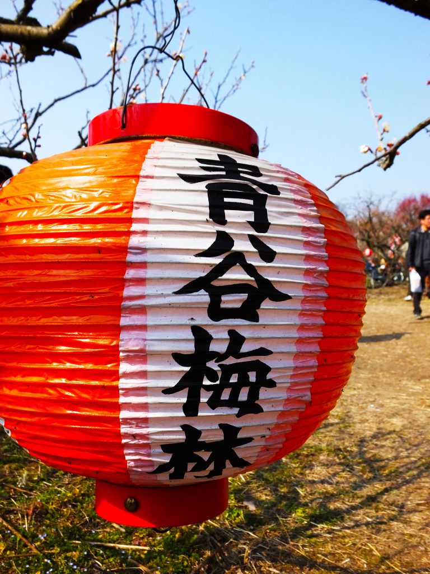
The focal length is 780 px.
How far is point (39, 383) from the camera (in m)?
0.527
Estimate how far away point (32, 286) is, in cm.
52.0
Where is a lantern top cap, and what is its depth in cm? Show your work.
Location: (174, 126)
Edges: (90, 121), (256, 132)
Size in the image = √((256 − 90)² + (132 − 121)²) = 166 px
True size ≈ 12.5 cm
Depth = focal length × true size ÷ size in the image = 780 × 12.5 ÷ 166 = 58.7 cm
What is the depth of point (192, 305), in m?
0.505
